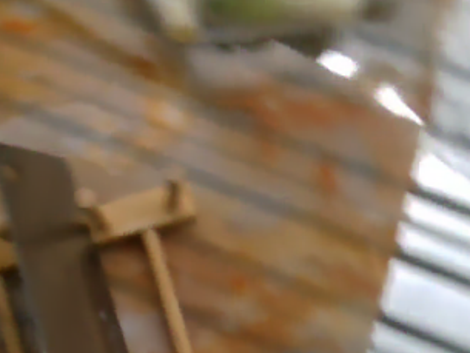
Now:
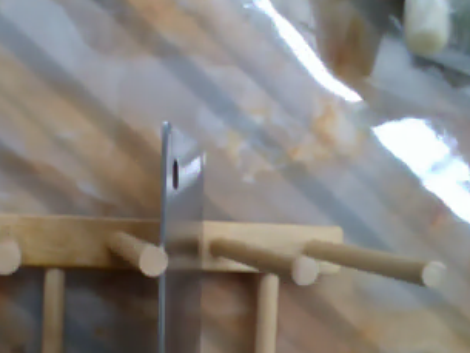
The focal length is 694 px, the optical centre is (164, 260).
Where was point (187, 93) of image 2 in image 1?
[51, 130]
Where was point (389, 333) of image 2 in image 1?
[264, 248]
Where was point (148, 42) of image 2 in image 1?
[15, 107]
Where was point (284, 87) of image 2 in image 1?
[119, 101]
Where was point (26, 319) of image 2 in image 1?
out of view
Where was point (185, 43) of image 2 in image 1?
[40, 99]
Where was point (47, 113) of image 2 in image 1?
out of view
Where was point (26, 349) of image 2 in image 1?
out of view
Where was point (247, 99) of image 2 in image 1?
[95, 119]
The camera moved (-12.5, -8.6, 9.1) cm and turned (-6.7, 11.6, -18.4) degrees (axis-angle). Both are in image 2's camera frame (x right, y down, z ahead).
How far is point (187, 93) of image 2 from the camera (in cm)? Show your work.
Match in image 1: (51, 130)
Lens distortion: small
Corrected for the turn = (51, 130) rotated by (6.7, -11.6, 18.4) degrees = (-38, -19)
Shift in x = -38 − 187 = -225 px
Pixels from centre = -38 − 164 = -202 px
Depth = (focal length × move right − pixels from centre × move ahead) ÷ shift = (694 × (-12.5) − (-202) × 9.1) ÷ (-225) = (-8675 − (-1838.2)) ÷ (-225) = -6836.8 ÷ (-225) = 30.4 cm
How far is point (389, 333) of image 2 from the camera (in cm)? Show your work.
Match in image 1: (264, 248)
Lens distortion: small
Corrected for the turn = (264, 248) rotated by (6.7, -11.6, 18.4) degrees = (137, 178)
Shift in x = 137 − 389 = -252 px
Pixels from centre = 137 − 164 = -27 px
Depth = (focal length × move right − pixels from centre × move ahead) ÷ shift = (694 × (-12.5) − (-27) × 9.1) ÷ (-252) = (-8675 − (-245.7)) ÷ (-252) = -8429.3 ÷ (-252) = 33.4 cm
